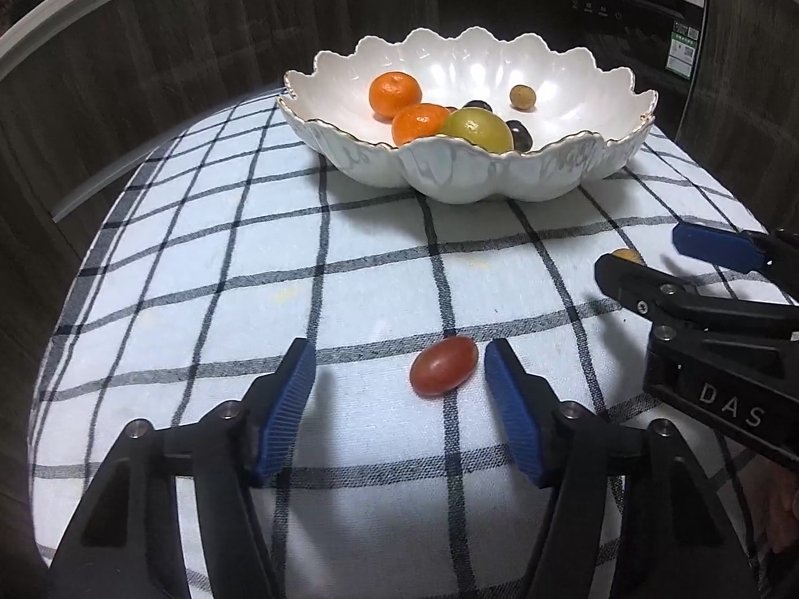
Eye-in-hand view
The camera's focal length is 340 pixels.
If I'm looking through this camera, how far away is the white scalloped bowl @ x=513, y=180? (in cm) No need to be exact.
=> Looks like 15 cm.
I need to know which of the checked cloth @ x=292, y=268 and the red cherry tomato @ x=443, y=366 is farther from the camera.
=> The checked cloth, by depth.
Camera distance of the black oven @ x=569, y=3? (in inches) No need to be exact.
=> 16 in or so.
